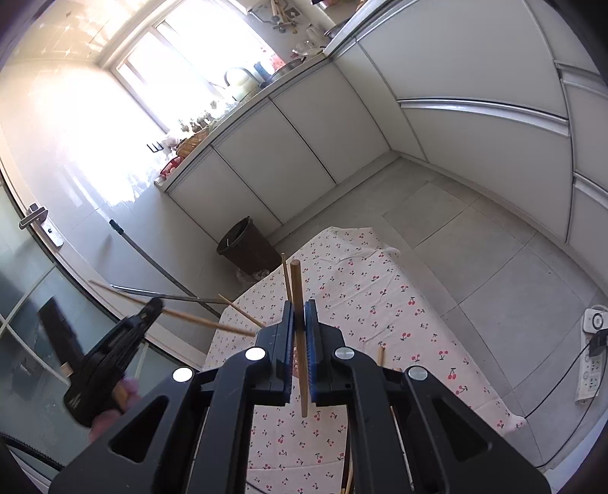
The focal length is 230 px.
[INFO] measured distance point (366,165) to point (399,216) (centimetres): 49.5
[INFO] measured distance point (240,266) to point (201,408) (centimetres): 121.0
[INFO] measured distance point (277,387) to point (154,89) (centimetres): 226.7
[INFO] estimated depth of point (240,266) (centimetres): 123.7
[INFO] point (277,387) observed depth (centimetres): 6.7
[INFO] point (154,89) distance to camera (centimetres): 133.6
